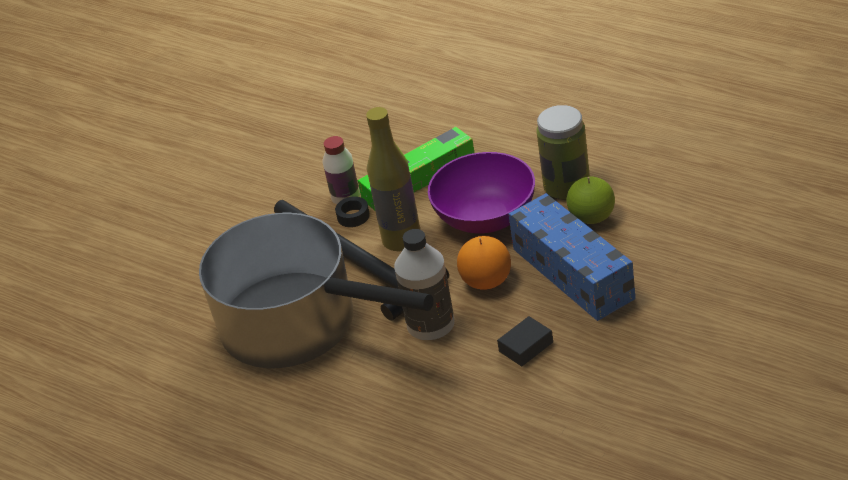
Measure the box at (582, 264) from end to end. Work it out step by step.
Physical span ≈ 21.1 cm
Edge pixels: (518, 209), (627, 302)
Span in pixels = √((627 - 518)² + (302 - 209)²) = 143 px
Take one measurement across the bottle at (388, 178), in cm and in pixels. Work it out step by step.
Physical span ≈ 5.8 cm
Edge pixels: (369, 182), (409, 174)
Span in pixels = √((409 - 369)² + (182 - 174)²) = 41 px
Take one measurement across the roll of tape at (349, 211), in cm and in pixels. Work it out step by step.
Physical span ≈ 4.8 cm
Edge pixels: (336, 215), (367, 208)
Span in pixels = √((367 - 336)² + (215 - 208)²) = 32 px
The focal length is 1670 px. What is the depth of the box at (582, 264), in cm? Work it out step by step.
Distance from the camera = focal length · physical span / span in pixels = 1670 · 21.1 / 143 = 246.4 cm
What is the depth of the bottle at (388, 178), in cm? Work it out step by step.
Distance from the camera = focal length · physical span / span in pixels = 1670 · 5.8 / 41 = 236.2 cm
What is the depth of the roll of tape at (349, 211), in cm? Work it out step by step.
Distance from the camera = focal length · physical span / span in pixels = 1670 · 4.8 / 32 = 250.5 cm
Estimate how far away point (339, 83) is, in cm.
279.8
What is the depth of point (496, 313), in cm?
232.1
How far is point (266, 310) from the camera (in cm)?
222.6
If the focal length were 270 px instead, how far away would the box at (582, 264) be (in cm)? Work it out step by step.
Distance from the camera = focal length · physical span / span in pixels = 270 · 21.1 / 143 = 39.8 cm
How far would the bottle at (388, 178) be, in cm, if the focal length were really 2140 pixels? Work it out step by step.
Distance from the camera = focal length · physical span / span in pixels = 2140 · 5.8 / 41 = 302.7 cm
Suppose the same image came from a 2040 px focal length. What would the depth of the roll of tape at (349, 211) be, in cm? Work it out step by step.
Distance from the camera = focal length · physical span / span in pixels = 2040 · 4.8 / 32 = 306.0 cm
